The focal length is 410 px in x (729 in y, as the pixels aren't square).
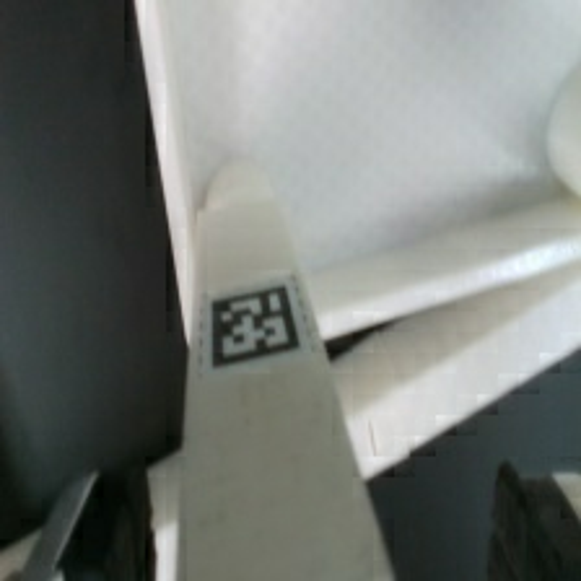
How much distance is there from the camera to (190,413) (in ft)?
0.262

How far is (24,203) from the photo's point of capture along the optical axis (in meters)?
0.171

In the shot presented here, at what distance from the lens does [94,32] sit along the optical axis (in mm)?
161

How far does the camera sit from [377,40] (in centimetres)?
17.5

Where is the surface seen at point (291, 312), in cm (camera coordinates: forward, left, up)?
(10.0, 0.1, -0.4)

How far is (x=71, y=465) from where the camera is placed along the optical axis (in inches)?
7.93

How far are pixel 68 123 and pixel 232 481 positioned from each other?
13.9 centimetres

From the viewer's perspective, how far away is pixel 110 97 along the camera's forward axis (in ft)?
0.547

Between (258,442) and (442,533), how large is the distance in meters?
0.211

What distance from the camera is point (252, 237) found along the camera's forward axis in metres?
0.131

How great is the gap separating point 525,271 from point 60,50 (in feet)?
0.660

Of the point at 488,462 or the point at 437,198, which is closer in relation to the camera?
the point at 437,198

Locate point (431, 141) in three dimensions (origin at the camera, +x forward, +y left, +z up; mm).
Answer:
(189, -63, 38)

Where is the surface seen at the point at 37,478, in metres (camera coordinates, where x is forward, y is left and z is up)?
(0.200, 0.125, -0.053)

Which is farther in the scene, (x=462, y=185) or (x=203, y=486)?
(x=462, y=185)

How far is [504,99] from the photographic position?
0.190m

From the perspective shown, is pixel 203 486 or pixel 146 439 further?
pixel 146 439

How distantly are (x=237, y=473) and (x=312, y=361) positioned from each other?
23 millimetres

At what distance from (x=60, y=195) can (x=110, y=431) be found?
68 millimetres

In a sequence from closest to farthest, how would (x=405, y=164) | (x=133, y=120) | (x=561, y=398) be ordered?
(x=133, y=120) → (x=405, y=164) → (x=561, y=398)

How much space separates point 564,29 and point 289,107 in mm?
127

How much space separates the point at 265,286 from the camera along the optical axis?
11.0 cm

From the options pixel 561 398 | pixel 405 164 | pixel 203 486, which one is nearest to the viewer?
pixel 203 486
